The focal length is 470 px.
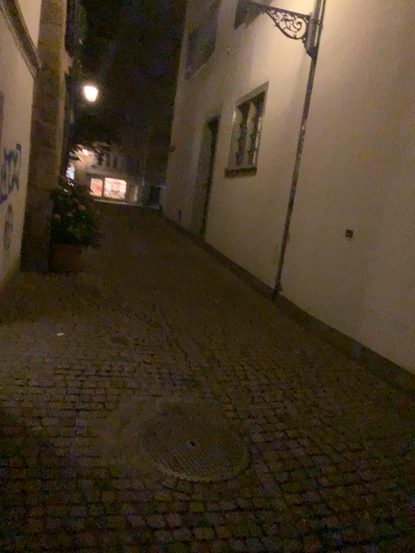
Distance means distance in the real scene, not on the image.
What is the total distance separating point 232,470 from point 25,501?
3.78 ft

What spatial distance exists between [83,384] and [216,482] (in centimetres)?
133

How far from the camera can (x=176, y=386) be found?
3766mm

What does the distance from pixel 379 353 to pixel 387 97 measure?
2431mm

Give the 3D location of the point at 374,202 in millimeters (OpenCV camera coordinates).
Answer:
(1618, -721, 4561)

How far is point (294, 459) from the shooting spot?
298 cm

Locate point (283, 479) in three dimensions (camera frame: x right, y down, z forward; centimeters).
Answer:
(44, 119, 278)

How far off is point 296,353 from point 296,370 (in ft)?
1.47

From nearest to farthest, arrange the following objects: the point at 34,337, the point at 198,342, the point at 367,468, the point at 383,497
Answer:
the point at 383,497, the point at 367,468, the point at 34,337, the point at 198,342

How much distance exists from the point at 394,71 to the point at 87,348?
12.5 ft

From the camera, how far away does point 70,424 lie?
2.98m

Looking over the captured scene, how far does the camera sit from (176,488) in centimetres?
257

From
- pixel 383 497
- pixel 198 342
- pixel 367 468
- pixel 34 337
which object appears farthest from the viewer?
pixel 198 342

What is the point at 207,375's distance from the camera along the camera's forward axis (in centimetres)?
406

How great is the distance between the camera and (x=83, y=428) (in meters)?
2.96

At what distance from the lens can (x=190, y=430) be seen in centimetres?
316

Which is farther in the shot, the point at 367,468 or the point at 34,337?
the point at 34,337

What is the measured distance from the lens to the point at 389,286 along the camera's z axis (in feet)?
14.1

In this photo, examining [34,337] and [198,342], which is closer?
[34,337]

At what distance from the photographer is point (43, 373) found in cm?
357

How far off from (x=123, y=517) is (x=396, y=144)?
3.80 m

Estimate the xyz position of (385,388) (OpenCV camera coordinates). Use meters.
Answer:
(1.52, 0.96, 4.03)

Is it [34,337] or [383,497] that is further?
[34,337]
